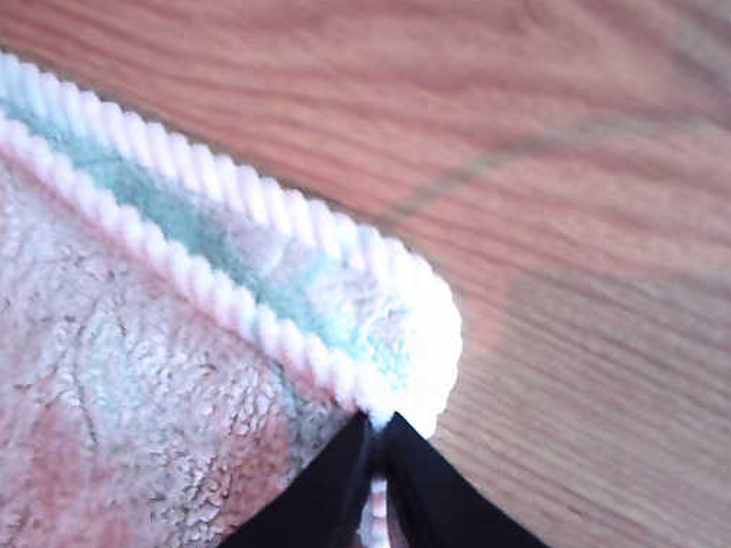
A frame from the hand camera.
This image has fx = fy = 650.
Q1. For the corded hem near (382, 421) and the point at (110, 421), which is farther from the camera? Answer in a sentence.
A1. Of the corded hem near (382, 421) and the point at (110, 421), the more remote from the camera is the point at (110, 421).

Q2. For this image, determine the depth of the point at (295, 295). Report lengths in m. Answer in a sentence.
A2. The point at (295, 295) has a depth from the camera of 0.140 m.

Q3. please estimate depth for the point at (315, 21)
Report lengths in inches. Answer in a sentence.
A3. The z-distance from the camera to the point at (315, 21) is 5.5 in.

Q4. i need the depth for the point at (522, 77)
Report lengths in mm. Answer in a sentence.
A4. In camera coordinates, the point at (522, 77) has a depth of 129 mm.

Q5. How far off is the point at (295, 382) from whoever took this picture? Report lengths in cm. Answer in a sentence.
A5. The distance from the camera to the point at (295, 382) is 13.9 cm.

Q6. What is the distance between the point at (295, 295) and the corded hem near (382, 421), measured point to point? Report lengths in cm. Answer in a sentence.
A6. As the crow flies, the point at (295, 295) to the corded hem near (382, 421) is 3.4 cm.

